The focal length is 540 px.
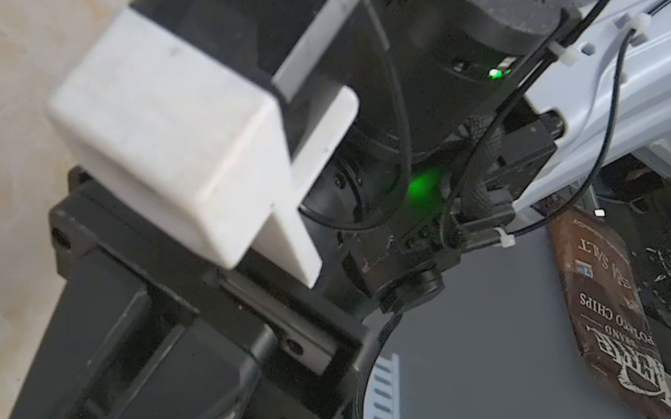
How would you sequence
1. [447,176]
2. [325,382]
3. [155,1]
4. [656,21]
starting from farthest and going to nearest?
1. [656,21]
2. [447,176]
3. [325,382]
4. [155,1]

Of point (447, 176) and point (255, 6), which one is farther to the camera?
point (447, 176)

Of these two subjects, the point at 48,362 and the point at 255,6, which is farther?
the point at 48,362

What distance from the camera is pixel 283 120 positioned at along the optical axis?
8.2 centimetres

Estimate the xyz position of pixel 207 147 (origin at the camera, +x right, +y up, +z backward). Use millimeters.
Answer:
(-18, 8, -72)

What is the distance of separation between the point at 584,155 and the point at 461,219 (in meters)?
0.106

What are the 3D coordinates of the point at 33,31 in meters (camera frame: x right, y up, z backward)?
(-0.256, 0.140, -0.419)

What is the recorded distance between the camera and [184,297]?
0.425 ft

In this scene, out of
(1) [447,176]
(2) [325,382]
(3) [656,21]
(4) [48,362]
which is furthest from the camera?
(3) [656,21]

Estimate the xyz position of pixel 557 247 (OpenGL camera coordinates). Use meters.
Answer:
(0.289, -0.047, -0.773)

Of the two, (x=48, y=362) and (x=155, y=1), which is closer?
(x=155, y=1)

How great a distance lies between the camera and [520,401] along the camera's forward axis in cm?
57.4

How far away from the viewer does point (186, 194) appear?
0.232 feet

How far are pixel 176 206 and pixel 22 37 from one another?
1.419 feet

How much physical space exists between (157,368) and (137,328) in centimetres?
1.3

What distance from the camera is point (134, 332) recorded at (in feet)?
0.429

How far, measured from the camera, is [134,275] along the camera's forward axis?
130 mm

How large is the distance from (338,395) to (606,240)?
79.1 cm

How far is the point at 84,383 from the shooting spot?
0.119 meters

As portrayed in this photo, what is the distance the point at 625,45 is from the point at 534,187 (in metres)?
0.077

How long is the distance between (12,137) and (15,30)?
0.347 feet

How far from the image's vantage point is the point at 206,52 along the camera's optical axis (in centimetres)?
7.5

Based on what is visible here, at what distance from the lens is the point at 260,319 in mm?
135
